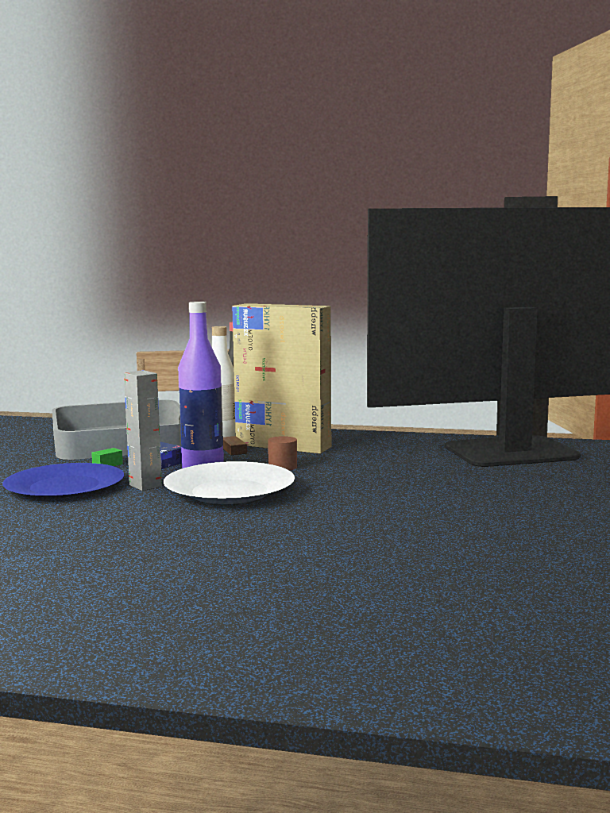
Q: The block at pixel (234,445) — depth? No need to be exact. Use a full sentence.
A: Looking through the camera, the block at pixel (234,445) is about 1.7 m away.
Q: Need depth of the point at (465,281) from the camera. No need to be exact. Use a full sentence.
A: The photo places the point at (465,281) at a depth of 1.6 m.
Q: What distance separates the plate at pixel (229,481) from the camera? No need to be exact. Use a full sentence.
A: In this image, the depth of the plate at pixel (229,481) is roughly 1.5 m.
